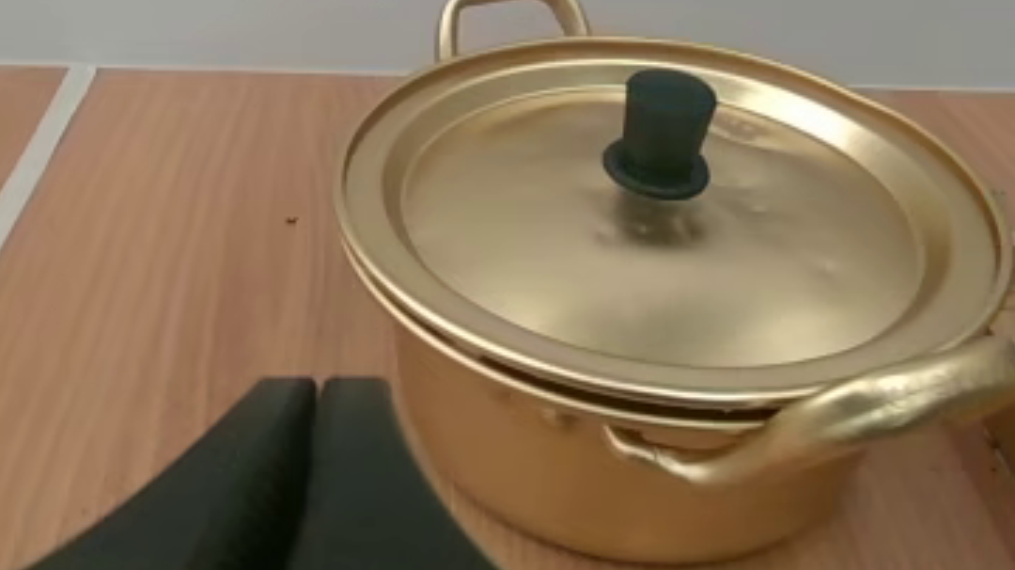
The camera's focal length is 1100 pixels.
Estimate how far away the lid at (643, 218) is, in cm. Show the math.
Actual size ≈ 16.3 cm
Edges: (343, 176), (1008, 271)
Apparent size = √((1008 − 343)² + (271 − 176)²) = 672 px
Depth = focal length × actual size ÷ apparent size = 1100 × 16.3 ÷ 672 = 26.7 cm
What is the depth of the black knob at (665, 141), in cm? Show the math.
Actual size ≈ 3.2 cm
Edges: (647, 196), (687, 75)
Apparent size = √((687 − 647)² + (196 − 75)²) = 127 px
Depth = focal length × actual size ÷ apparent size = 1100 × 3.2 ÷ 127 = 27.7 cm
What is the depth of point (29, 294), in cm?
35.5
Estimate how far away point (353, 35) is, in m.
0.487
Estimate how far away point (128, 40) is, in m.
0.488
